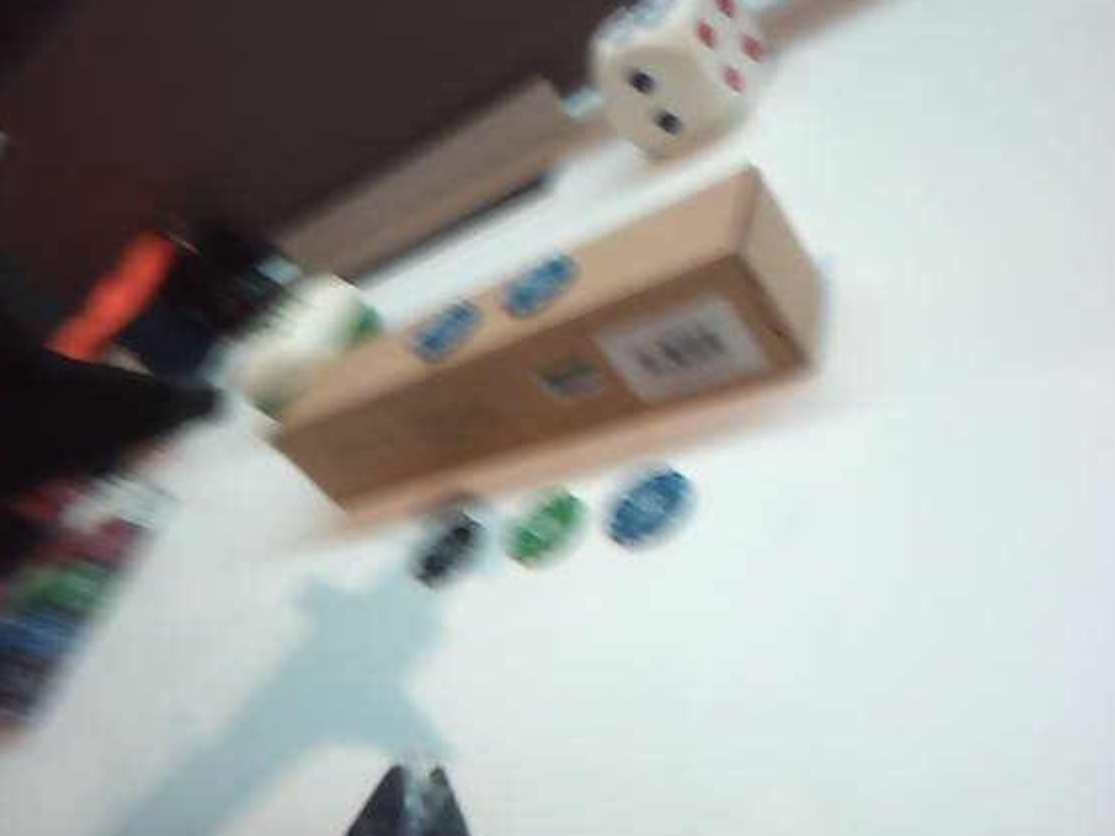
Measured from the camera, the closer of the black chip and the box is the box.
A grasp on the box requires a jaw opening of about 8.5 cm.
